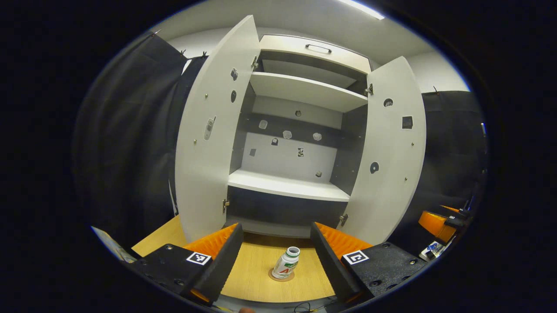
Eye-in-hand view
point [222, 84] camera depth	265 millimetres
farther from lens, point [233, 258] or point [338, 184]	point [338, 184]
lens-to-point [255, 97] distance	698 millimetres
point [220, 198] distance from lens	404 millimetres
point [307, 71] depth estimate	580 millimetres
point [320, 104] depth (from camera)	689 millimetres
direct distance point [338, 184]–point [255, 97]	688 millimetres
